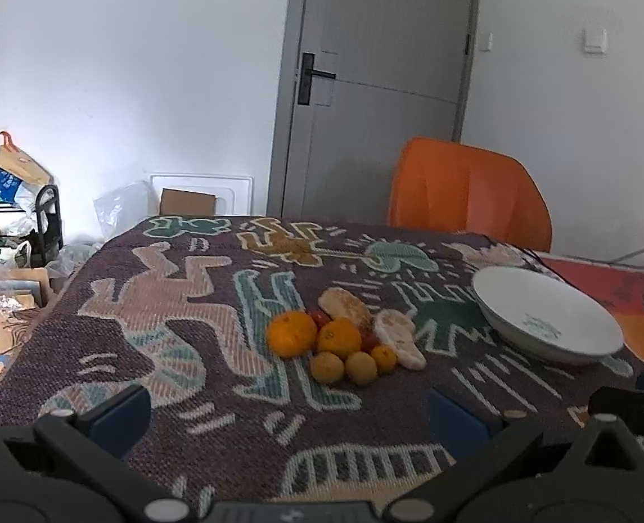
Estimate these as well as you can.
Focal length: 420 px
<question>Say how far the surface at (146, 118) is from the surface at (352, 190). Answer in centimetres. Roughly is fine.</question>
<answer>About 99 centimetres, straight-line.</answer>
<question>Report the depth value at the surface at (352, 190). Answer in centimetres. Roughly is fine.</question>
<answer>Somewhere near 193 centimetres.</answer>
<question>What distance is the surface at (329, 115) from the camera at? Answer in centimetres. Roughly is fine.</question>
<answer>About 178 centimetres from the camera.</answer>
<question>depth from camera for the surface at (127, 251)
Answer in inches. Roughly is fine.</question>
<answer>I'd estimate 19 inches.</answer>
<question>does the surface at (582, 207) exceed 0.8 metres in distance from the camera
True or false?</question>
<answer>true</answer>
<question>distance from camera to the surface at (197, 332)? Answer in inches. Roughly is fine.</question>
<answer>Roughly 14 inches.</answer>
